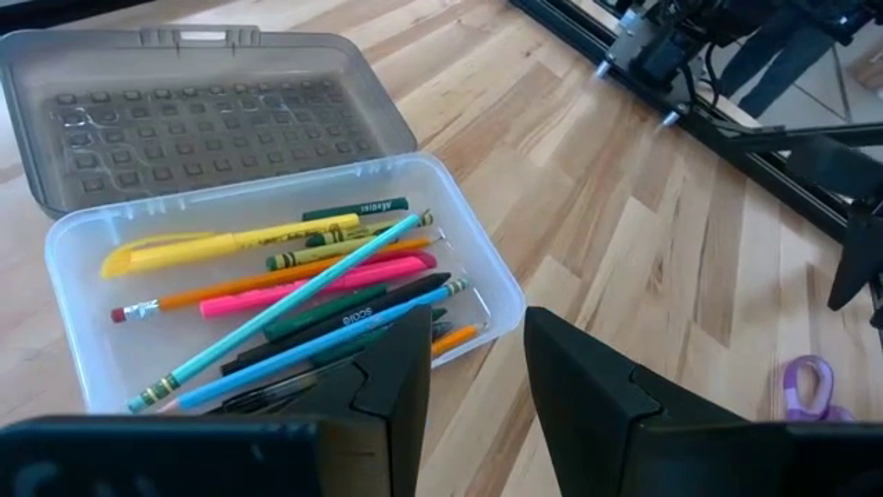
Looking through the wrist camera, the vertical separation between the gripper's forward line and the box seen at <127, 352> is seven centimetres down.
You point straight at the blue pencil seen at <341, 336> after moving seven centimetres to the left and eight centimetres down.
In this image, the purple scissors sits on the gripper's right.
